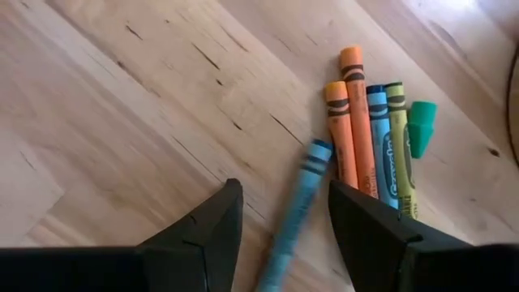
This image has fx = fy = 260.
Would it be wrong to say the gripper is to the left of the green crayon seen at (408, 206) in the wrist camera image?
no
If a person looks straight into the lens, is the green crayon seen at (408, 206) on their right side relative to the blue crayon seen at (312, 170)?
no
